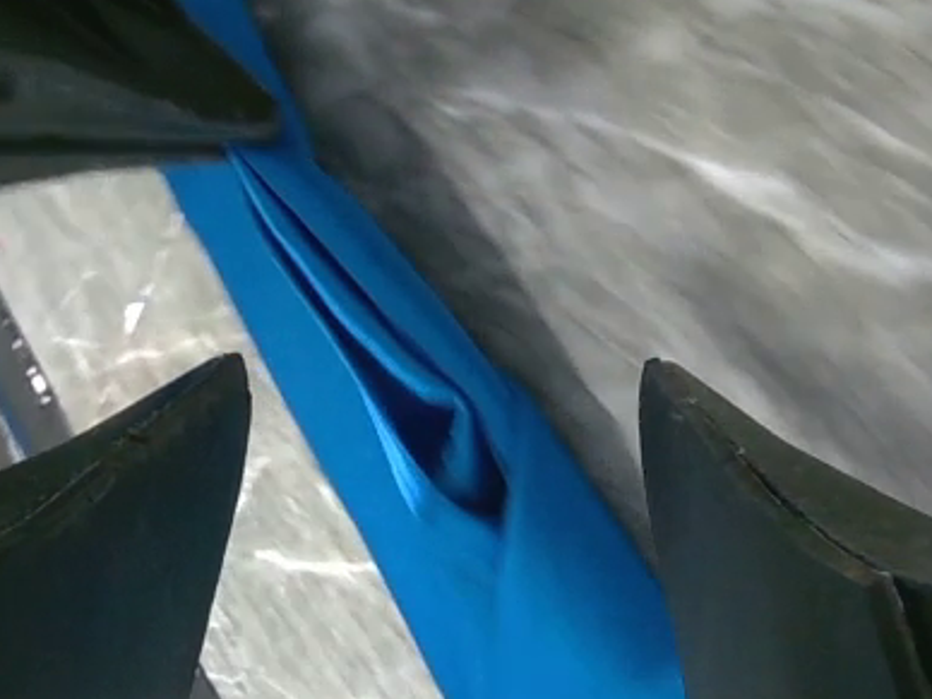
Relative to the end effector, the blue cloth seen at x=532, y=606 falls on the right.
The blue cloth lies at roughly 194 mm from the camera.
